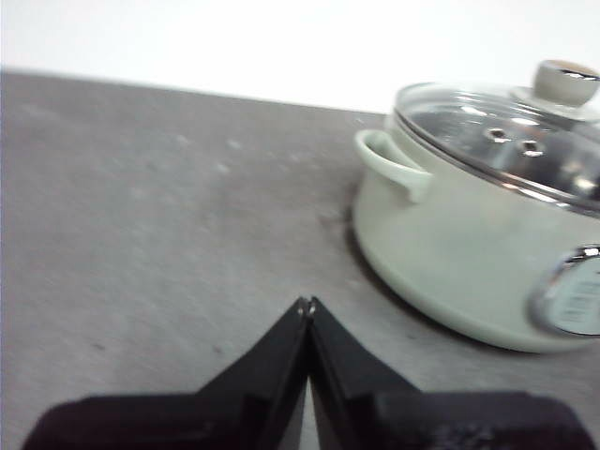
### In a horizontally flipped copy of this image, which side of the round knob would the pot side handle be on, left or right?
right

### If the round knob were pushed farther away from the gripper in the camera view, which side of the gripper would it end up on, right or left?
right

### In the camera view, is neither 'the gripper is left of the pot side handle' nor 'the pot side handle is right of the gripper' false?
yes

